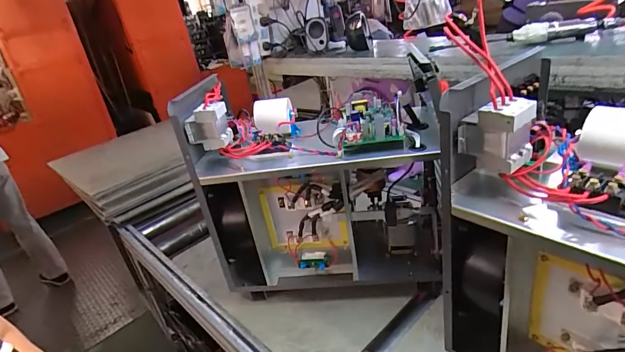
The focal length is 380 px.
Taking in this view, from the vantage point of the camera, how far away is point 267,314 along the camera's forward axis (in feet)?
2.67

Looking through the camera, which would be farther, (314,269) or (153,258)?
(153,258)

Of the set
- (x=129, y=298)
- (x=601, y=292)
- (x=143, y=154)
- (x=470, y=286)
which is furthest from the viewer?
(x=129, y=298)

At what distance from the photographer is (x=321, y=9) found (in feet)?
5.68

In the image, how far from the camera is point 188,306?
0.92 metres

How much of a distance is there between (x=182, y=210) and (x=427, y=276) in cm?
96.0

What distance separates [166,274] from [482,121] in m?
0.91

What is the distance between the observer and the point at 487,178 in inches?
20.50

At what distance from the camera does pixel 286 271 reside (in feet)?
2.81

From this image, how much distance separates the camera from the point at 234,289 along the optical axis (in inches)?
32.68

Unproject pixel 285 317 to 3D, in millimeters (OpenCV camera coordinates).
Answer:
(-58, 300, 796)

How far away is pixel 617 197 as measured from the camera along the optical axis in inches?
15.16

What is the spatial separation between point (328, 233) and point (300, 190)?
4.91 inches

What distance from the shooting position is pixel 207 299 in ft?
2.89

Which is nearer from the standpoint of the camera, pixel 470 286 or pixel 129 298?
pixel 470 286

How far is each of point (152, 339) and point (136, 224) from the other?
100.2 centimetres

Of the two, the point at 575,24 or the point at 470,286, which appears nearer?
the point at 470,286

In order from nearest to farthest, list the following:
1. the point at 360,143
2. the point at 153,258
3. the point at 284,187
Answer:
the point at 360,143, the point at 284,187, the point at 153,258

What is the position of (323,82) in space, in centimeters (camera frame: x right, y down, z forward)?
(5.0, -41.6, 166.3)

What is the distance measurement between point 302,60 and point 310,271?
2.435 feet

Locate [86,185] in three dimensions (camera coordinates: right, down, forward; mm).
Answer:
(-832, 35, 1381)

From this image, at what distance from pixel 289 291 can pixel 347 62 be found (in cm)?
68.4

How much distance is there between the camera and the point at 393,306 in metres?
0.75
